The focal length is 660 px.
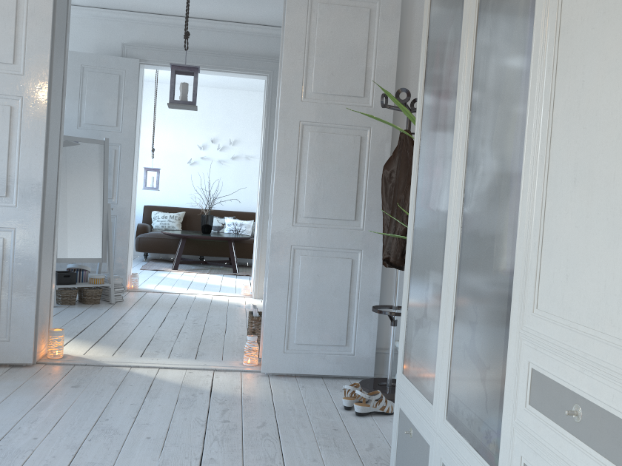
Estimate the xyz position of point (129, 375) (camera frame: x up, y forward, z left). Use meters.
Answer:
(-0.79, 3.65, 1.00)

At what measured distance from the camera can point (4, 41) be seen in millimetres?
3546

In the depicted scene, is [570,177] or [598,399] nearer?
[598,399]

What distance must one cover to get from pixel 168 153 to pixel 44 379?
751cm

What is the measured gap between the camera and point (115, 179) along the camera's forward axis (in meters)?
6.59

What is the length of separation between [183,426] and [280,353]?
1.01 meters

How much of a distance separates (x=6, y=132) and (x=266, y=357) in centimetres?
190

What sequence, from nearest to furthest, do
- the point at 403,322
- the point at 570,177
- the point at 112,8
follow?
the point at 570,177 → the point at 403,322 → the point at 112,8

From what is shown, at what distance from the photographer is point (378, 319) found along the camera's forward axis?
3872mm

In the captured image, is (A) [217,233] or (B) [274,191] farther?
(A) [217,233]

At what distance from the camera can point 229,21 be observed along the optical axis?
21.8 feet

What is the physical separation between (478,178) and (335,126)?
0.87 meters

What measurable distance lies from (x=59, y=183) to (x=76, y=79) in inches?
111

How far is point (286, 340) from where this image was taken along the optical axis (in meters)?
3.82

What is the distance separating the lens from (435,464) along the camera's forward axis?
1834mm

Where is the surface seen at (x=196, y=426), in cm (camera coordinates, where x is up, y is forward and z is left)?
(-85, 291, 50)

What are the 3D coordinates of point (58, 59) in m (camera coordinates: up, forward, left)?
(1.00, 3.79, 1.45)

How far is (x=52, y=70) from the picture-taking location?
3689 mm

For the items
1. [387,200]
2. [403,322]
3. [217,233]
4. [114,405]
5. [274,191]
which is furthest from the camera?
[217,233]

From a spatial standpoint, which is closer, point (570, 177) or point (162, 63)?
point (570, 177)

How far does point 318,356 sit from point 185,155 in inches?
291

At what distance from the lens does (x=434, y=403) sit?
1.88 m

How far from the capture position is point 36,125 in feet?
11.8
